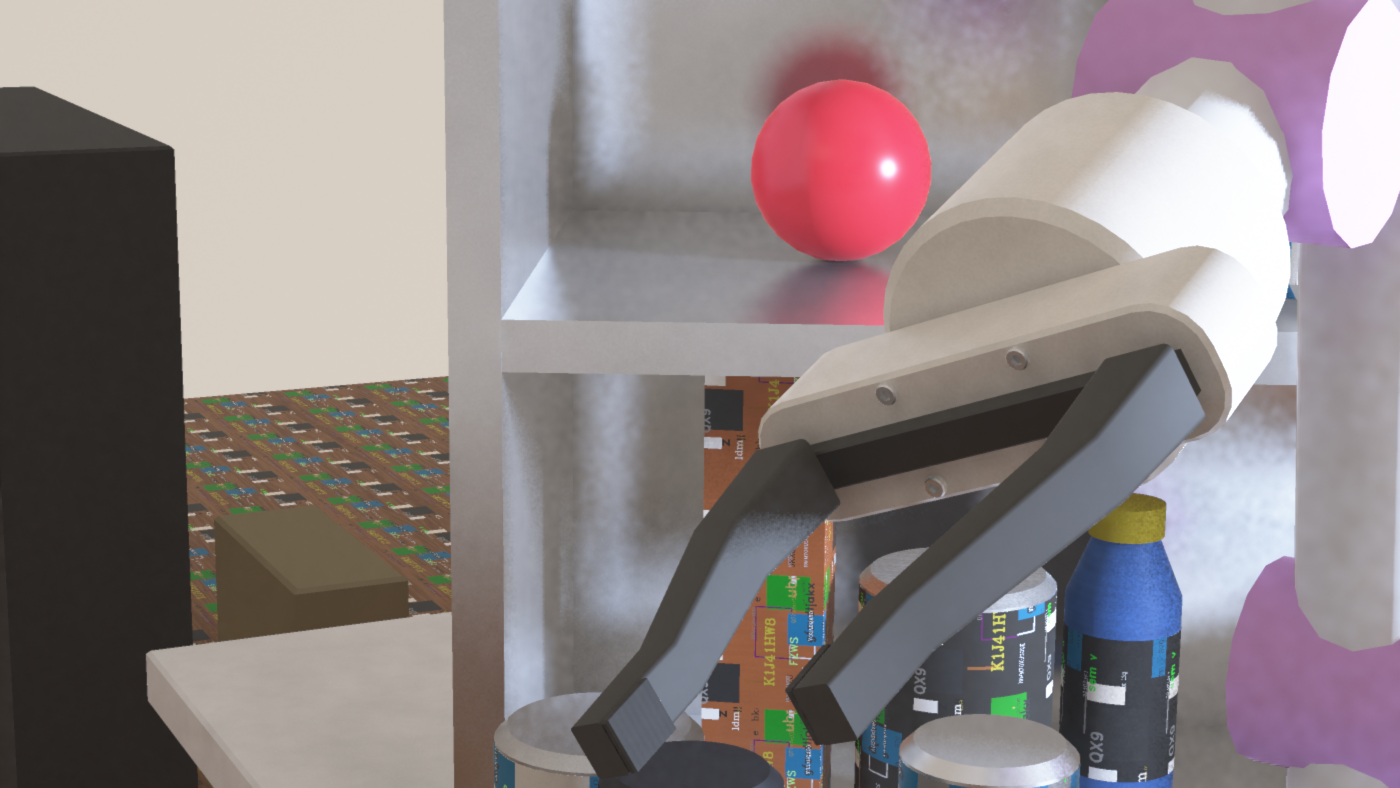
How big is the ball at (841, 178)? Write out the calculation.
True span ≈ 6.5 cm
Edge pixels: (841, 80), (841, 260)
Span in pixels = 260 - 80 = 180 px
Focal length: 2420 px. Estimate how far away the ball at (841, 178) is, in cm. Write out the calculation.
Distance from the camera = focal length * true span / span in pixels = 2420 * 6.5 / 180 = 87.4 cm
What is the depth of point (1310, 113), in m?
0.574
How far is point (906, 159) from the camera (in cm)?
87.0
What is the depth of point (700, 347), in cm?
77.8
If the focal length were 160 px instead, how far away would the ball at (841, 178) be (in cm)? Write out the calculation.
Distance from the camera = focal length * true span / span in pixels = 160 * 6.5 / 180 = 5.8 cm
